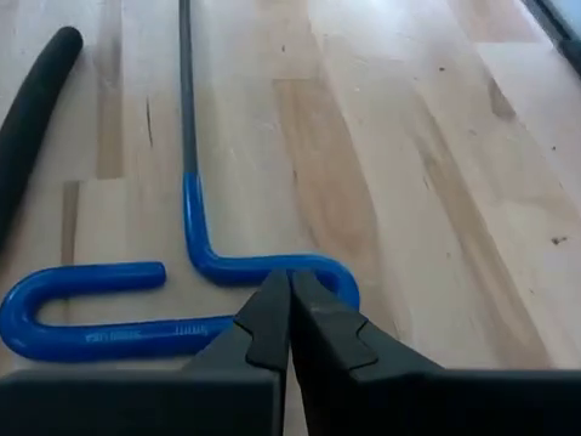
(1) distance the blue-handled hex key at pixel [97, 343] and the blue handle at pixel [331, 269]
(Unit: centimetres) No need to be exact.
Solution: 7
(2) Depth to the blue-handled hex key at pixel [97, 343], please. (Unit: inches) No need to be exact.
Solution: 4
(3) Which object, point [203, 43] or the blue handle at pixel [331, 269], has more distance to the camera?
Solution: point [203, 43]
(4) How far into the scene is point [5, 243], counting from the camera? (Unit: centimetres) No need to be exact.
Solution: 11
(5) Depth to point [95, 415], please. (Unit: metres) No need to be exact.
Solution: 0.03
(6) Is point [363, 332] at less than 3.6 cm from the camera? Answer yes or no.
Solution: no
